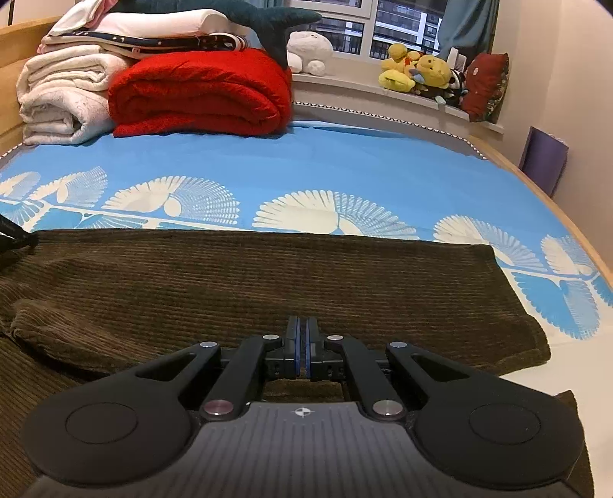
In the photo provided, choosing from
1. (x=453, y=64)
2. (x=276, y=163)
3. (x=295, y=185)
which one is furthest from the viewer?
(x=453, y=64)

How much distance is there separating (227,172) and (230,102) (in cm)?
27.2

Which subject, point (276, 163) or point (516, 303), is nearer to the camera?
point (516, 303)

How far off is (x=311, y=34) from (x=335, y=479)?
145.0cm

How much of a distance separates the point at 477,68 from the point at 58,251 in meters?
1.652

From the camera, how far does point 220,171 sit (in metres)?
0.580

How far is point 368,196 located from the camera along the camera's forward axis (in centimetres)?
55.5

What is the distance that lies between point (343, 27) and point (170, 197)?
76.15 inches

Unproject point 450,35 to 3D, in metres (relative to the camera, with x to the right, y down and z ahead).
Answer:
(0.901, -1.360, 1.181)

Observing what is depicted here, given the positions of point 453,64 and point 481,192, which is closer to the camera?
point 481,192

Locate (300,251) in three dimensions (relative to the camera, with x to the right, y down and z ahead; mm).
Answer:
(-3, -7, 386)

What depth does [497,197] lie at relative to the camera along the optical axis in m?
0.661

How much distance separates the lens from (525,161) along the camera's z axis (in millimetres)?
920

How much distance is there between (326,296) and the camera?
0.333m

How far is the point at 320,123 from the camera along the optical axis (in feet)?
2.933

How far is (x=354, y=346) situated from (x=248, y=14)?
3.375 ft

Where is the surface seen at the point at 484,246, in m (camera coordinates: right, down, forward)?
(0.325, -0.019, 0.442)

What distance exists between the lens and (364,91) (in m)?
1.087

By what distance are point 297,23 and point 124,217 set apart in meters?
0.754

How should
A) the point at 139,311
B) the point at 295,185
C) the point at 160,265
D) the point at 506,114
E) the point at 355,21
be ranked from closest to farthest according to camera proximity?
the point at 139,311 < the point at 160,265 < the point at 295,185 < the point at 506,114 < the point at 355,21

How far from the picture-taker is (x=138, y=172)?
1.829ft

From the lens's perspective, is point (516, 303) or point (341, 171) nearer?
point (516, 303)

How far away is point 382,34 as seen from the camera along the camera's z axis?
1.539m
